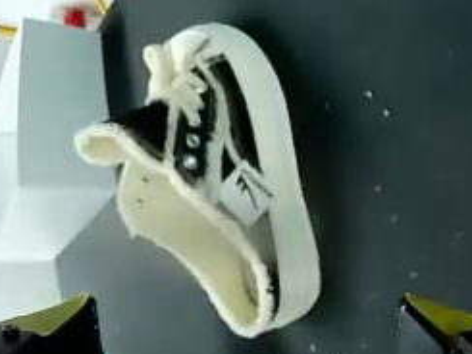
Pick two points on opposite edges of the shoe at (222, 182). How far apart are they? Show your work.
Real span ≈ 13.8 cm
Opposite edges: (139, 237), (292, 137)
Span in the image = sqrt((292 - 139)^2 + (237 - 137)^2) = 183 px
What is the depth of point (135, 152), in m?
0.244
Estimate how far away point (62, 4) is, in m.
2.054
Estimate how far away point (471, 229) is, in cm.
20.6
